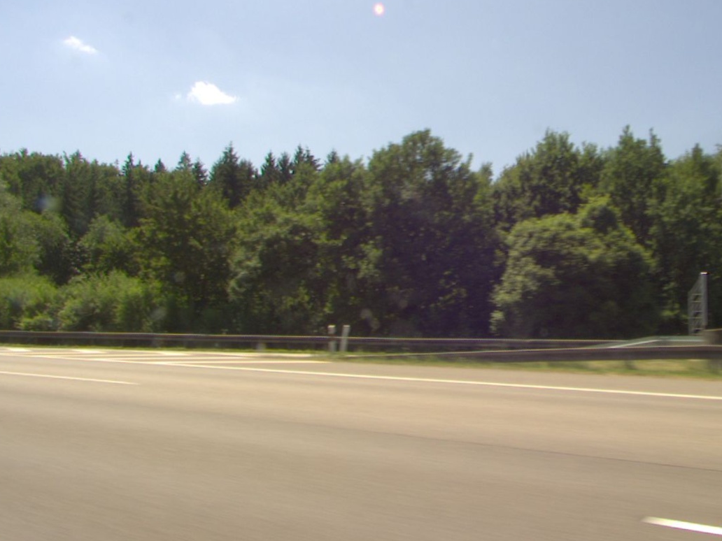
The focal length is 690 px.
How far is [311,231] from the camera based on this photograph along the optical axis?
42.1 metres

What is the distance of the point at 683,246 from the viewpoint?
3999 cm

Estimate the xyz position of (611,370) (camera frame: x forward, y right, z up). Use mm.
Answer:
(16101, 6148, -2361)

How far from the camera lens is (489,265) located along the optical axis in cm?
3549

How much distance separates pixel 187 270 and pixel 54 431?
35826mm

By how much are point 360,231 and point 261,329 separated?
767cm

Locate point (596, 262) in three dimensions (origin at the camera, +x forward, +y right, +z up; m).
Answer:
(31.46, 11.20, 0.41)

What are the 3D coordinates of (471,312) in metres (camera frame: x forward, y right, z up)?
(38.02, 6.23, -2.26)

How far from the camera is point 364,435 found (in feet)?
27.4

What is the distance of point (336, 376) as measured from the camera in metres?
16.4

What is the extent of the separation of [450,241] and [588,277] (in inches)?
343

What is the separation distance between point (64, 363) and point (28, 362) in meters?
1.35

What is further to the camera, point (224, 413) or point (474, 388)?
point (474, 388)

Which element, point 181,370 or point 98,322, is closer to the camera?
point 181,370

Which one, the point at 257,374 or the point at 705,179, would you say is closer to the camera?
the point at 257,374

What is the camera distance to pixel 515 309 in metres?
31.9

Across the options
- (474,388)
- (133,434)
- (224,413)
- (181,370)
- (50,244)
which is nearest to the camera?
(133,434)

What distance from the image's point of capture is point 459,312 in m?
38.1

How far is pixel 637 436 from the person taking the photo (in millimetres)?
7814

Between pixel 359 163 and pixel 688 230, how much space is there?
805 inches

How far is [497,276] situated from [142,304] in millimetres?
22389

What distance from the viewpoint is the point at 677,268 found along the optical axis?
47342 mm

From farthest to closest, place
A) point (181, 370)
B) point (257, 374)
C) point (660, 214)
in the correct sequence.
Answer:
point (660, 214) > point (181, 370) > point (257, 374)
